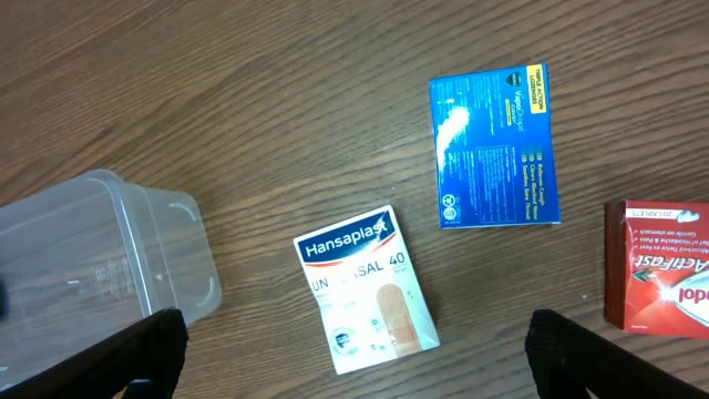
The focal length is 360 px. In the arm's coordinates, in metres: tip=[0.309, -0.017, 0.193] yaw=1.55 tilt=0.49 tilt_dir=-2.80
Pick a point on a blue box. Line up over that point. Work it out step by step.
Blue box: pixel (499, 192)
Going straight down, the gripper lands at: (395, 252)
Error right in the image ≈ 0.072 m
Error up in the image ≈ 0.044 m
Image right, in the arm's axes = (cos(yaw), sin(yaw)) = (cos(1.55), sin(1.55)) = (0.021, 1.000)
Image up, in the arm's axes = (-sin(yaw), cos(yaw)) = (-1.000, 0.021)
Move = error right * image right + error up * image up = 0.072 * (0.021, 1.000) + 0.044 * (-1.000, 0.021) = (-0.042, 0.073) m
New position = tip + move = (0.309, -0.017) + (-0.042, 0.073) = (0.267, 0.056) m
Length of the move = sqrt((-0.042)^2 + 0.073^2) = 0.084 m
Lined up before moving (within 0.02 m)? 0.084 >= 0.02, so no
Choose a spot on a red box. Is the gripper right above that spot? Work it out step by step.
Red box: pixel (656, 231)
Going straight down, the gripper lands at: (395, 252)
Error right in the image ≈ 0.168 m
Error up in the image ≈ 0.018 m
Image right, in the arm's axes = (cos(yaw), sin(yaw)) = (cos(1.55), sin(1.55)) = (0.021, 1.000)
Image up, in the arm's axes = (-sin(yaw), cos(yaw)) = (-1.000, 0.021)
Move = error right * image right + error up * image up = 0.168 * (0.021, 1.000) + 0.018 * (-1.000, 0.021) = (-0.014, 0.168) m
New position = tip + move = (0.309, -0.017) + (-0.014, 0.168) = (0.295, 0.151) m
Length of the move = sqrt((-0.014)^2 + 0.168^2) = 0.169 m
Lined up (within 0.02 m)? 0.169 >= 0.02, so no
